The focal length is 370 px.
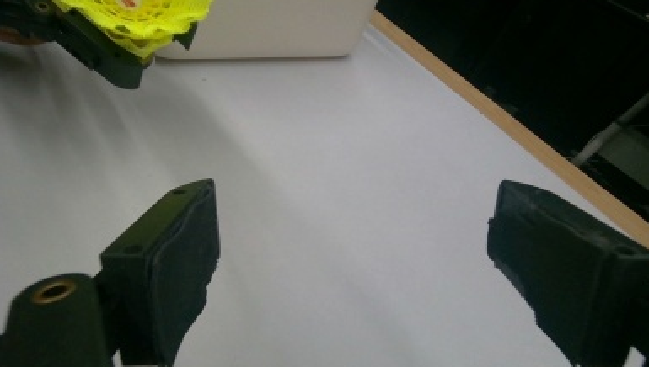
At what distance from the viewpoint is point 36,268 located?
0.588 feet

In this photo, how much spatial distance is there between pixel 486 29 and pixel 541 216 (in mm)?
1546

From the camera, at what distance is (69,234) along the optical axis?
0.20 m

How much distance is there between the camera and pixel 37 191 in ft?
0.68

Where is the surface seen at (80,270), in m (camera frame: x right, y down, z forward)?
(-0.125, 0.044, 0.185)

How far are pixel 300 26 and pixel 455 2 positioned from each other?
4.241ft

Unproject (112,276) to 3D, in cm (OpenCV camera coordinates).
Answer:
(-3.6, 1.6, 6.2)

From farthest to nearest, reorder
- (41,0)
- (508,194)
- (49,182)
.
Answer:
(49,182) → (41,0) → (508,194)

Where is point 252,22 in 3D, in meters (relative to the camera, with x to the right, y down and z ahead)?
(-0.065, -0.145, 0.326)

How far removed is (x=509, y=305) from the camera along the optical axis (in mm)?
255

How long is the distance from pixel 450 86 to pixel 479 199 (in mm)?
234

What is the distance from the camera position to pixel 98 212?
209mm

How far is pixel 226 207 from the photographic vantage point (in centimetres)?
23.8

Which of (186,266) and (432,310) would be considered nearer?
(186,266)

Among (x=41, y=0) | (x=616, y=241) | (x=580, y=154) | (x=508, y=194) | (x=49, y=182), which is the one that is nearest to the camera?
(x=616, y=241)

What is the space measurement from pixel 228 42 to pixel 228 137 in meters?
0.11

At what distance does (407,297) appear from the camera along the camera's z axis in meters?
0.23

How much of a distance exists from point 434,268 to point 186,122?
213 mm

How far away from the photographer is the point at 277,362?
0.607 feet

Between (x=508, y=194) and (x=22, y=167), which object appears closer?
(x=508, y=194)

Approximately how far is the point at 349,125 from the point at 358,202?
94mm

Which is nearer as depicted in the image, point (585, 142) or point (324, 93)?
point (324, 93)

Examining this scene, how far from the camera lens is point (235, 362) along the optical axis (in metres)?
0.18
